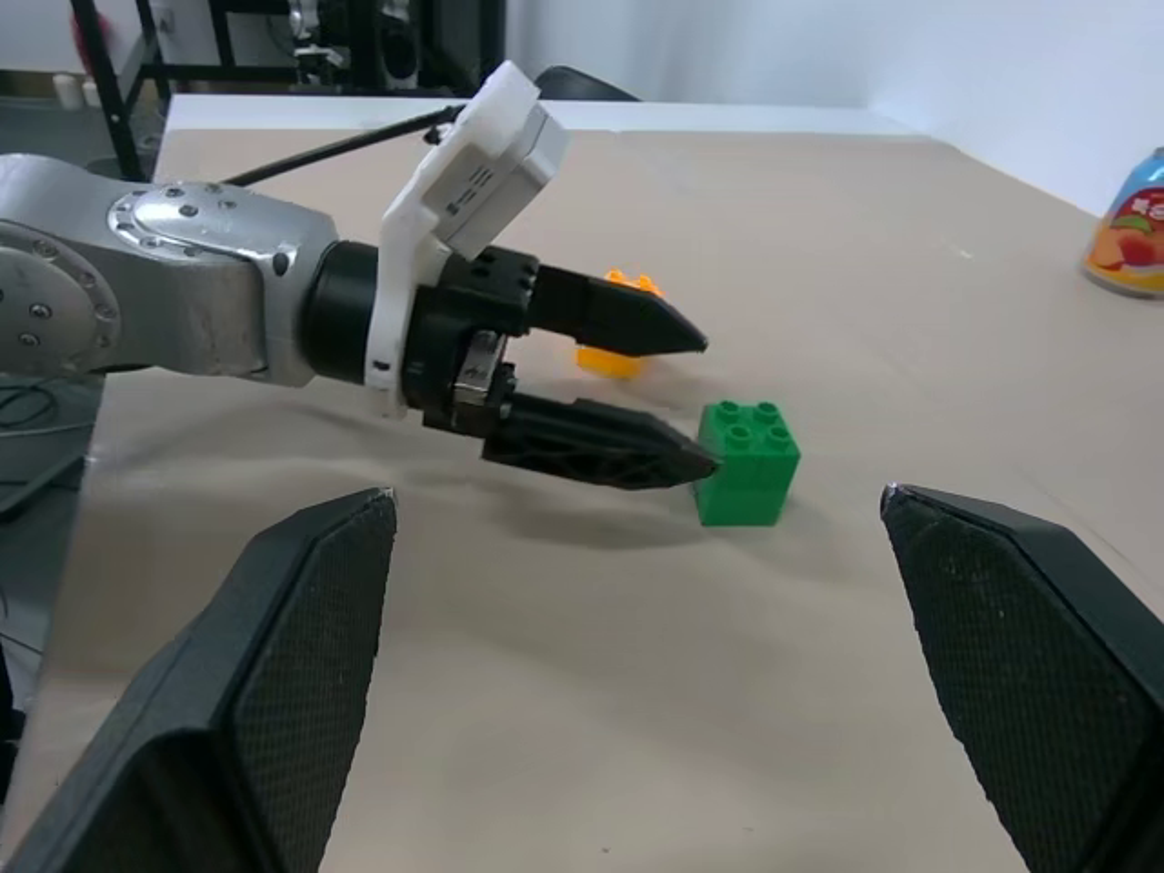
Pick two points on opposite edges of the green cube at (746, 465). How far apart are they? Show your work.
True span ≈ 4.4 cm
Edges: (744, 524), (749, 406)
Span in the image = sqrt((749 - 744)^2 + (524 - 406)^2) = 118 px
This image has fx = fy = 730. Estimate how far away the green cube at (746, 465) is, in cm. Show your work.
Depth = focal length * true span / span in the image = 730 * 4.4 / 118 = 27.2 cm
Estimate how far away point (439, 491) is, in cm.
26.8
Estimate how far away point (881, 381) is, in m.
0.374
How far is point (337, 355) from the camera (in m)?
0.235
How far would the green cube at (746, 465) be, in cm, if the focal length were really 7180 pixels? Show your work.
Depth = focal length * true span / span in the image = 7180 * 4.4 / 118 = 267.7 cm
